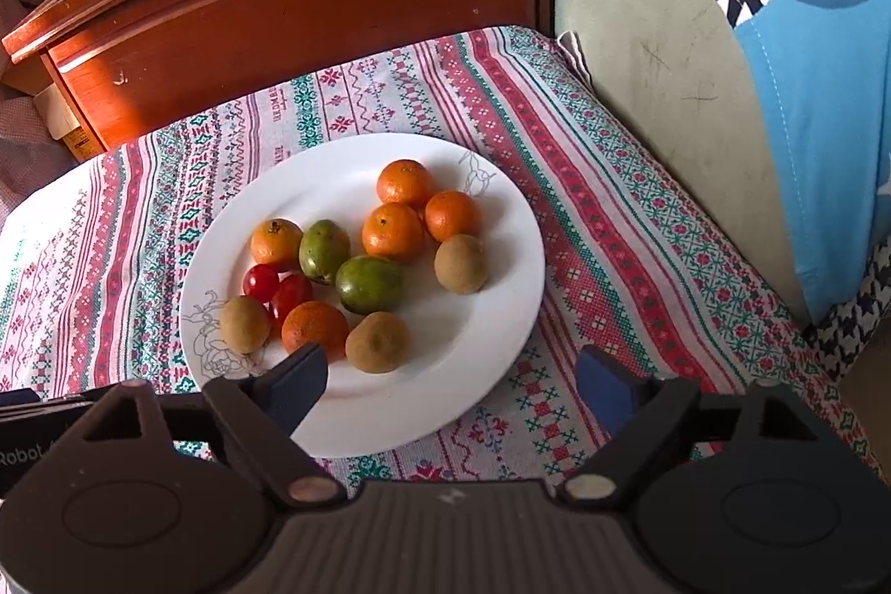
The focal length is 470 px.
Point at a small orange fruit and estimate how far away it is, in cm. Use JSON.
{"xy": [452, 213], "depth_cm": 23.4}
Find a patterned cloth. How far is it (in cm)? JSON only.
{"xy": [645, 282], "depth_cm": 21.6}
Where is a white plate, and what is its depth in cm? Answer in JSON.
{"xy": [469, 339], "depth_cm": 21.2}
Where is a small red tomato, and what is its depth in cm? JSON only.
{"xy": [262, 278], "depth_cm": 22.6}
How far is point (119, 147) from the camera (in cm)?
32.8
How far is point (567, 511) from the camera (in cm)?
5.1
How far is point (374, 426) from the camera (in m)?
0.187
